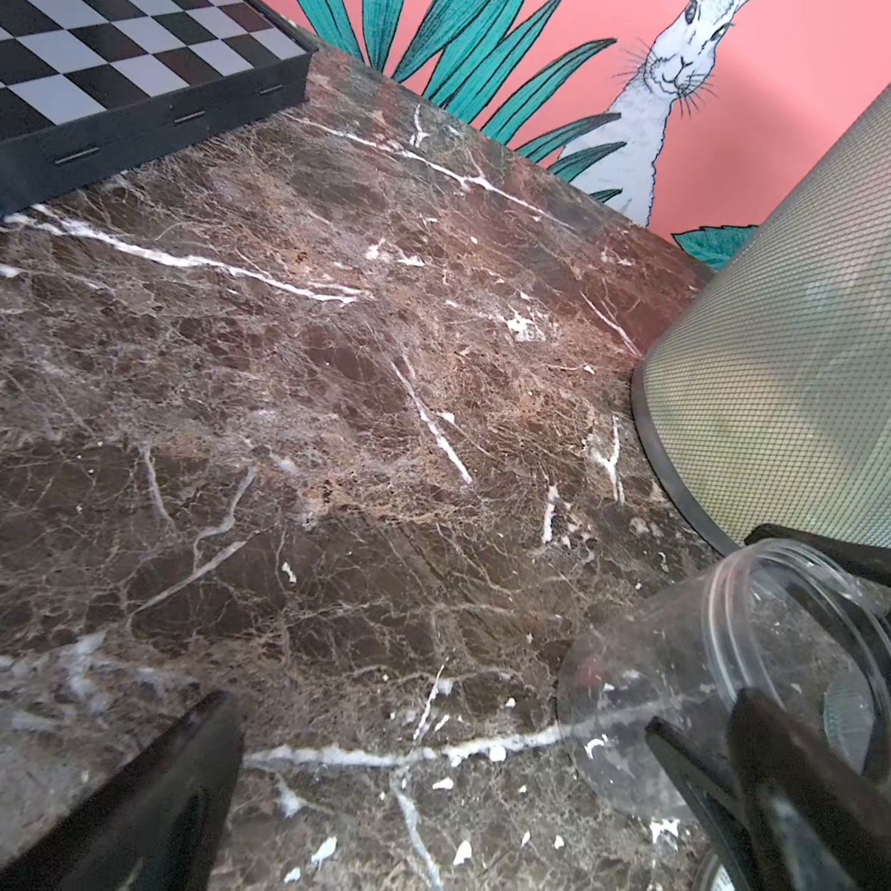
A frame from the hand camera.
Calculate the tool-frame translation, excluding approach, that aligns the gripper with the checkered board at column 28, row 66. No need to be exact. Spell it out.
Two hundred twenty-one millimetres to the left; one hundred twenty-eight millimetres up
